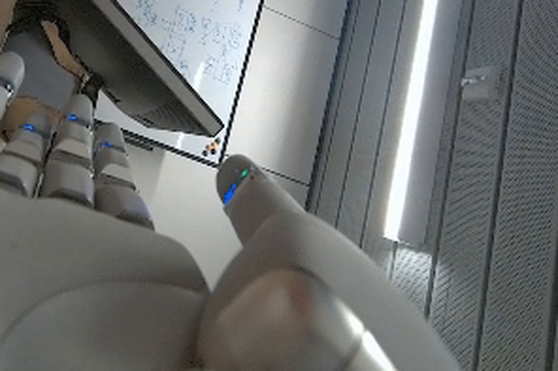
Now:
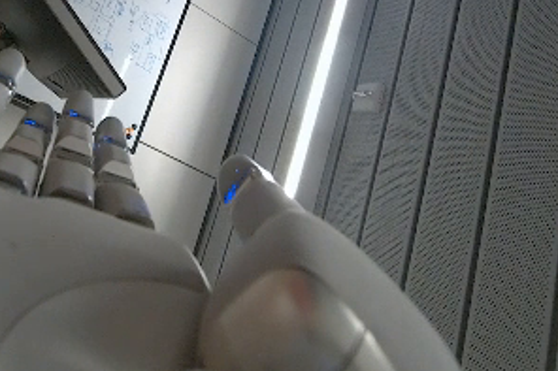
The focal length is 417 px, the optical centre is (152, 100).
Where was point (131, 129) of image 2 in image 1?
[215, 142]
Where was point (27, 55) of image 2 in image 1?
[115, 93]
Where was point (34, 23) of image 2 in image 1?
[120, 64]
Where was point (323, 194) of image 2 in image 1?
[438, 194]
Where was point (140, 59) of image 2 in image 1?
[216, 72]
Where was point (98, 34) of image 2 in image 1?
[172, 53]
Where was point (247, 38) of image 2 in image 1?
[327, 33]
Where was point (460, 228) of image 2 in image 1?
out of view
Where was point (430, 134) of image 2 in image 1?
out of view
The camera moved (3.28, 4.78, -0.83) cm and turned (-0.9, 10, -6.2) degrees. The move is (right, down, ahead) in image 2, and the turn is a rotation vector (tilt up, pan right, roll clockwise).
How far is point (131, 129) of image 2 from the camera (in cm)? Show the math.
In image 1: (215, 142)
Lens distortion: small
With the camera's turn undone = (215, 142) rotated by (0.9, -10, 6.2) degrees = (137, 138)
Disparity in y = 138 - 129 = 9 px, too small to triangulate
Depth by eye: about 216.0 cm
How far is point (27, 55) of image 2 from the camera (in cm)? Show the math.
In image 1: (115, 93)
Lens distortion: small
With the camera's turn undone = (115, 93) rotated by (0.9, -10, 6.2) degrees = (41, 78)
Disparity in y = 78 - 55 = 23 px
Pixels from centre = 78 - 100 = -22 px
Depth = (focal length * move down - pixels from centre * move ahead) / disparity = (417 * 4.78 - (-22) * (-0.83)) / 23 = (1993.26 - 18.26) / 23 = 1975 / 23 = 85.9 cm
